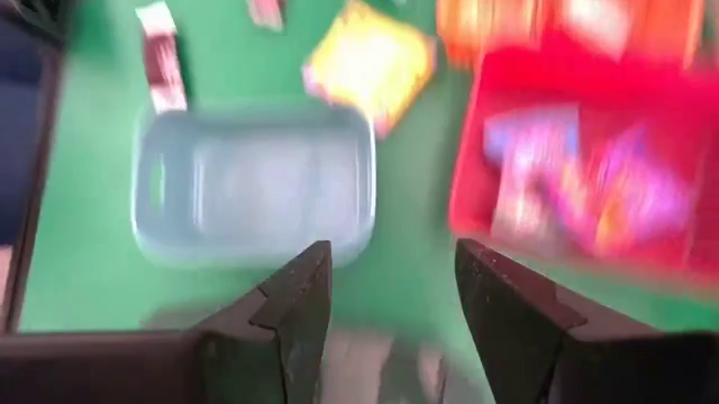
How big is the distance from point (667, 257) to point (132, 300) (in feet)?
1.303

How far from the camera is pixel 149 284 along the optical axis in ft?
0.936

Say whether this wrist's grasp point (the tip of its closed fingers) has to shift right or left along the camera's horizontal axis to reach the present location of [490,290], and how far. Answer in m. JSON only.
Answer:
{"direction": "right", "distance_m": 0.019}

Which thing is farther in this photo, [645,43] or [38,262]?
[38,262]

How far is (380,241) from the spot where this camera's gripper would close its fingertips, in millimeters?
165

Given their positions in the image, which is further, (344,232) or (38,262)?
(38,262)

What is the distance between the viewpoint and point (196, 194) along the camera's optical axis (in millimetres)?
283

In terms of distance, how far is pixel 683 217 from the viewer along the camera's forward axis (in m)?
0.248

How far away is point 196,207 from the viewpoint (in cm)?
28.1

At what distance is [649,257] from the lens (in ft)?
0.831

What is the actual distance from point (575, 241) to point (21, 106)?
0.458 meters

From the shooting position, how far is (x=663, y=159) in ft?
0.853

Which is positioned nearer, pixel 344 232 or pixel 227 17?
pixel 344 232

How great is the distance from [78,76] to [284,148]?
199mm

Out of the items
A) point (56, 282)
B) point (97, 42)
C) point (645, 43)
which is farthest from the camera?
point (97, 42)

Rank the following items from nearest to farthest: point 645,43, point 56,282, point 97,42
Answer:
1. point 645,43
2. point 56,282
3. point 97,42

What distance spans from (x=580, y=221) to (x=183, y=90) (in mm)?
313

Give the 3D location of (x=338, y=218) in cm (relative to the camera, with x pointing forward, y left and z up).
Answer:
(27.5, 1.5, -1.3)

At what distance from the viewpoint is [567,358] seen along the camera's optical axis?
5.8 centimetres

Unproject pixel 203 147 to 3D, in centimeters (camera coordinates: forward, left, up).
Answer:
(28.3, 12.0, 4.2)

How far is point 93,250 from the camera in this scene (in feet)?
0.961

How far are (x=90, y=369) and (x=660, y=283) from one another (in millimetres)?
322

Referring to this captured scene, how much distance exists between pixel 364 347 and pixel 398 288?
0.158 feet

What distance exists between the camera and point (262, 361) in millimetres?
52

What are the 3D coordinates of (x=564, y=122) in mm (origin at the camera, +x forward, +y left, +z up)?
(267, -152, 58)

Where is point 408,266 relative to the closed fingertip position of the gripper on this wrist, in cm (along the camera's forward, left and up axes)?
(16.1, -2.7, -3.0)

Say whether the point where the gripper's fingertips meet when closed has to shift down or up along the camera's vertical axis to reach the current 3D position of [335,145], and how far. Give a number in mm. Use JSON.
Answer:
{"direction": "up", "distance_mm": 61}
